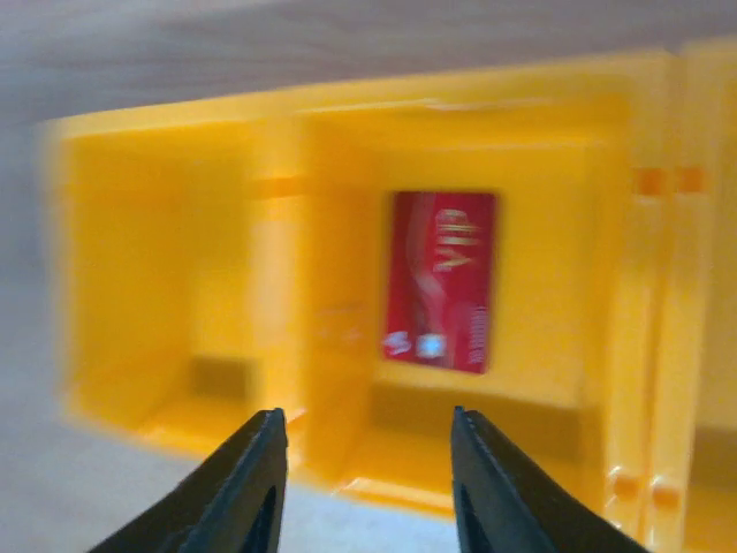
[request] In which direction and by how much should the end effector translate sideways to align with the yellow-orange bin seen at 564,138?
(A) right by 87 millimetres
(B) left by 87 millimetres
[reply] (A) right by 87 millimetres
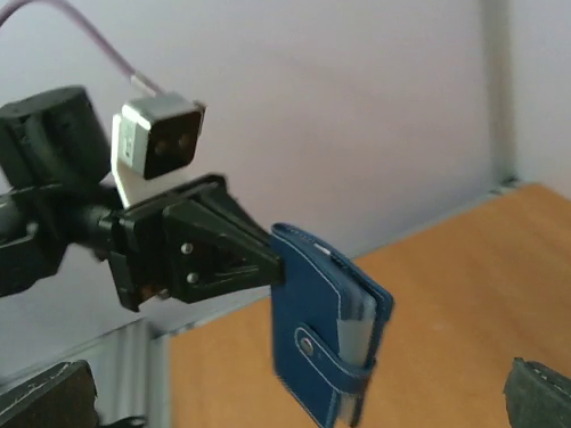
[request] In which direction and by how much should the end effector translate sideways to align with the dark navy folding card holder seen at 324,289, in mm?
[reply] right by 12 millimetres
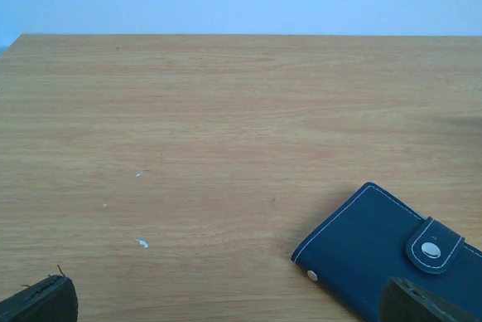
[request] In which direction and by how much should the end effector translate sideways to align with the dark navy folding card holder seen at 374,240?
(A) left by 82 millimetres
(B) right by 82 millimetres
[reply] (B) right by 82 millimetres
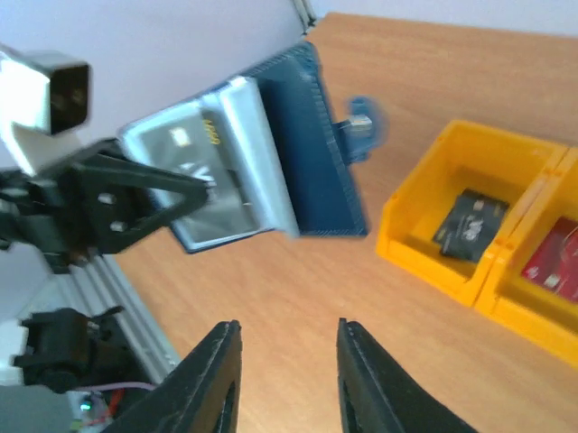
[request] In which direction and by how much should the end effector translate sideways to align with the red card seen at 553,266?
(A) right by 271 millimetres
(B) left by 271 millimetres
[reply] (A) right by 271 millimetres
